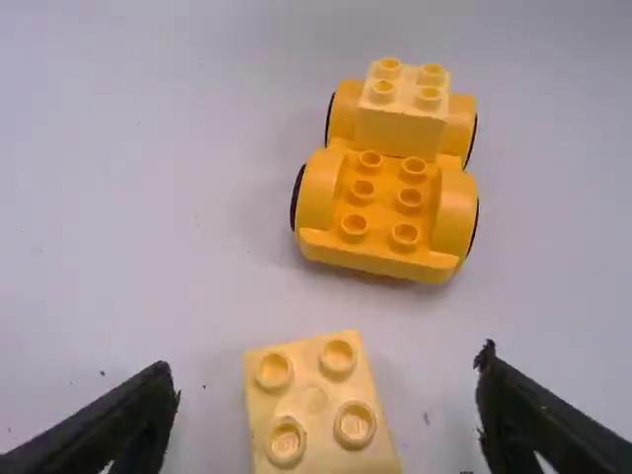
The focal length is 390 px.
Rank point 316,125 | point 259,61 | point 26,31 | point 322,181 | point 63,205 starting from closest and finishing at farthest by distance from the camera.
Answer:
point 322,181, point 63,205, point 316,125, point 259,61, point 26,31

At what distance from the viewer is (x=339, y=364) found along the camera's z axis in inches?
3.88

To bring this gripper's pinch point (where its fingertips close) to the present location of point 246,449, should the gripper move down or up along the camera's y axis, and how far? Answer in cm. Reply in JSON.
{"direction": "down", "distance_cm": 2.3}

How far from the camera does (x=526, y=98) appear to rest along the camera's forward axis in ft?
0.69

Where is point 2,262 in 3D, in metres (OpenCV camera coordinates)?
(-0.119, 0.008, 0.141)

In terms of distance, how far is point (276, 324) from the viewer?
0.13 metres

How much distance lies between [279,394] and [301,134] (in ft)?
0.42

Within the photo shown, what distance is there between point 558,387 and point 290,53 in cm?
21.8

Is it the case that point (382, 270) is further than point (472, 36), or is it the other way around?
point (472, 36)

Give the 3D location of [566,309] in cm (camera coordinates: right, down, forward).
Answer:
(8.4, 2.4, 13.2)

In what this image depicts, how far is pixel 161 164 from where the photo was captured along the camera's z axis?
17.4cm

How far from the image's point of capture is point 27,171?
0.17 metres

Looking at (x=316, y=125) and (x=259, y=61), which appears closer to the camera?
(x=316, y=125)

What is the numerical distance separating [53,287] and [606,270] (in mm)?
201

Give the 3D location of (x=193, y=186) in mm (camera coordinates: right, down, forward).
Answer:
(-56, -23, 165)

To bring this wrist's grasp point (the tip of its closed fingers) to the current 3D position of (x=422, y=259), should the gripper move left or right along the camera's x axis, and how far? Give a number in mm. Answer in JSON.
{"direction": "right", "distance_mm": 30}

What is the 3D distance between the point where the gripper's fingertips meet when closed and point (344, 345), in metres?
0.01

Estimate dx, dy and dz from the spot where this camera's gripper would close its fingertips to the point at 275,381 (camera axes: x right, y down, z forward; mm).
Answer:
(-13, 0, 0)

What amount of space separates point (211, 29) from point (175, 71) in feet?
0.18

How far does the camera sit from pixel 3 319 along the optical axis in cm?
12.7

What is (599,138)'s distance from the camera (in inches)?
7.48

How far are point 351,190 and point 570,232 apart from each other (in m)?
0.09

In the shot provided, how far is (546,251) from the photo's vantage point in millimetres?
147

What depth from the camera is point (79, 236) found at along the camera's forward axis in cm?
14.8

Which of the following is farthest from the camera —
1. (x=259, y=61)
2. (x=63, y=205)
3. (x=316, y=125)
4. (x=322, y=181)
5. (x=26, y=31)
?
(x=26, y=31)

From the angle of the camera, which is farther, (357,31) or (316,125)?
(357,31)

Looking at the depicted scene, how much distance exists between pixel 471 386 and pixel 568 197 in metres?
0.10
